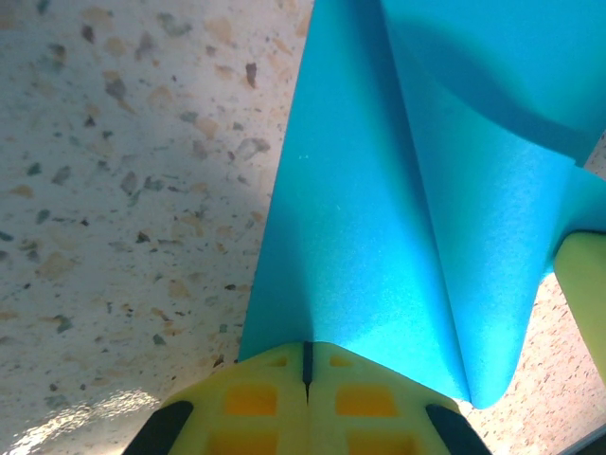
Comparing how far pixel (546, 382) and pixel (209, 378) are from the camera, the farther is pixel (546, 382).
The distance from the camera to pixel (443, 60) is 7 cm.
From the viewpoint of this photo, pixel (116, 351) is 7 cm away.
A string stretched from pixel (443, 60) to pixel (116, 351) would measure 9 cm.
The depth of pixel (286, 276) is 8 cm.
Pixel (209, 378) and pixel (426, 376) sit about 8 cm from each other.
